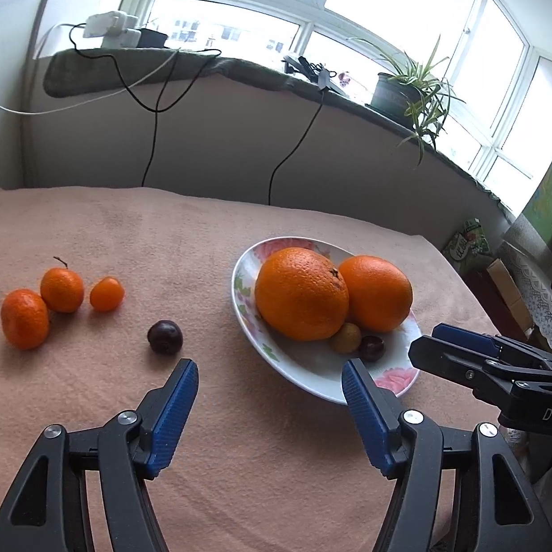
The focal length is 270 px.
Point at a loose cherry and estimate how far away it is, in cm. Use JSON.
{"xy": [164, 337], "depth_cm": 16.7}
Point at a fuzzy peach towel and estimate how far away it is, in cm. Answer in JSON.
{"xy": [276, 464], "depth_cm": 14.3}
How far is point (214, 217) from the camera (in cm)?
31.4
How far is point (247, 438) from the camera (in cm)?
15.1
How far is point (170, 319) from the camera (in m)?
0.198
